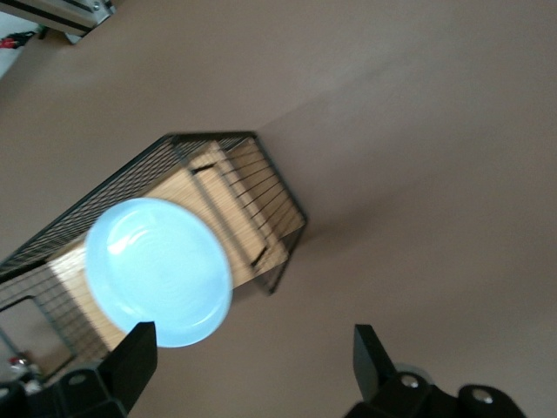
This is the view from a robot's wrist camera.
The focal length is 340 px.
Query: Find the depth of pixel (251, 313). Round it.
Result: Approximately 23 inches
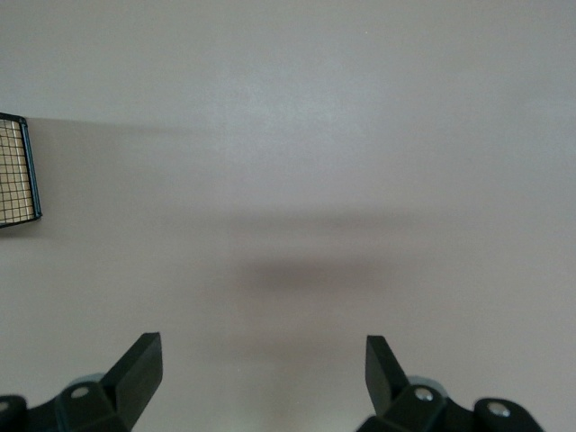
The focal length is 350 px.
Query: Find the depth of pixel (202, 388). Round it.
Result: Approximately 23 inches
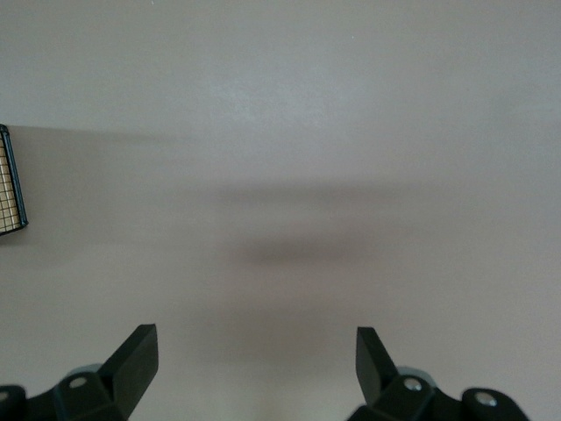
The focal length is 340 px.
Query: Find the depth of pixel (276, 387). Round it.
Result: Approximately 23 inches
